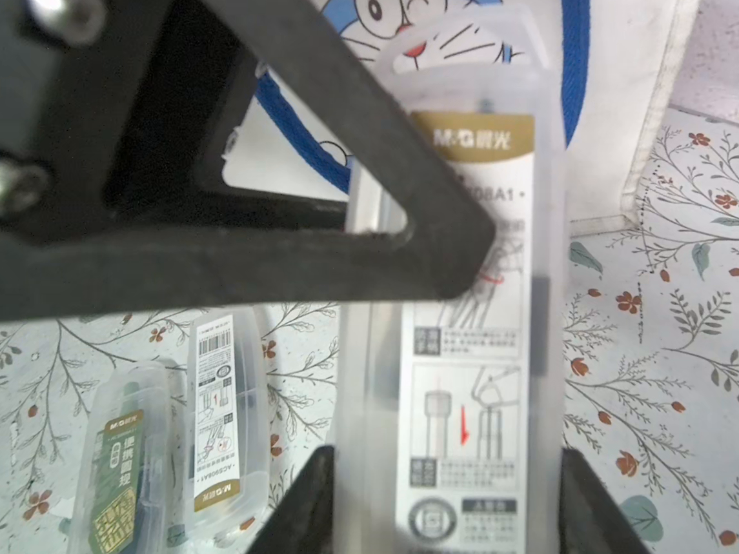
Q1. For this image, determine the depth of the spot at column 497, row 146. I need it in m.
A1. 0.084 meters

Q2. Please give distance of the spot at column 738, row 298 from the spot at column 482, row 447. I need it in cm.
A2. 29.3 centimeters

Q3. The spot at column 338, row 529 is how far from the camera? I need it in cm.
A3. 9.5 centimeters

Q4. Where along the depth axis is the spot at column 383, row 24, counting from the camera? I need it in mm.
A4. 222 millimeters

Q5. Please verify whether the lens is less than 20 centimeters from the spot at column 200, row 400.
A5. no

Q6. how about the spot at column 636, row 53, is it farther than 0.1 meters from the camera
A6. yes

